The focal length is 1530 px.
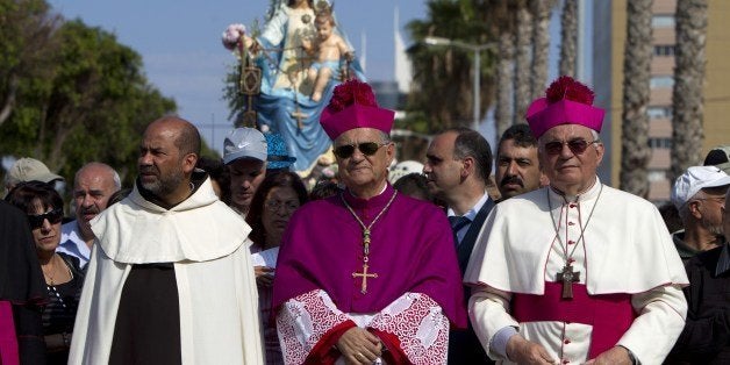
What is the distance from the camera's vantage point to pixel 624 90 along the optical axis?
68.1 feet

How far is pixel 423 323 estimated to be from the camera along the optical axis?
6559 mm

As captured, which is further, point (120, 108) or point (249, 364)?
point (120, 108)

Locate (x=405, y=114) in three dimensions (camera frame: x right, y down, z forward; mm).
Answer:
(1918, -3252, 73375)

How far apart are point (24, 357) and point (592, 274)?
97.3 inches

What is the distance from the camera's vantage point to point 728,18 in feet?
257

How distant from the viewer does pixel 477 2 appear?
3975 centimetres

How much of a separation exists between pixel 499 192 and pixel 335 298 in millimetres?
2798

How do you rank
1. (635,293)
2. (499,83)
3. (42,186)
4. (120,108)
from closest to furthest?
(635,293)
(42,186)
(499,83)
(120,108)

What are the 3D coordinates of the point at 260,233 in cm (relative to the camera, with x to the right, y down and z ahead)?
(-54, 26, 799)

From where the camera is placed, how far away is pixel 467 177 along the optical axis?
7.96 m

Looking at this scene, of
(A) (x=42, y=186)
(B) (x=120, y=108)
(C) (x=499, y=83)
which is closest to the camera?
(A) (x=42, y=186)

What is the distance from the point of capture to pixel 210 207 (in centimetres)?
688

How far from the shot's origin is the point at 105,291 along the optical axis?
6.57m

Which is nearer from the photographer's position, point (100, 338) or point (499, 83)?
point (100, 338)

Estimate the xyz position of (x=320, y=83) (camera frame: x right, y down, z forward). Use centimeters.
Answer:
(-52, -115, 1773)

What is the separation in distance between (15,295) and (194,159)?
98cm

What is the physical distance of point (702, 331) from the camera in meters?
6.95

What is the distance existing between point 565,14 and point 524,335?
77.3 feet

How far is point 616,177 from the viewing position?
76438mm

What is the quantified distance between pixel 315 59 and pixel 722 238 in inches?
403

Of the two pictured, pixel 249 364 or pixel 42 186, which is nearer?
pixel 249 364

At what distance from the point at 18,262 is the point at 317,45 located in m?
11.3
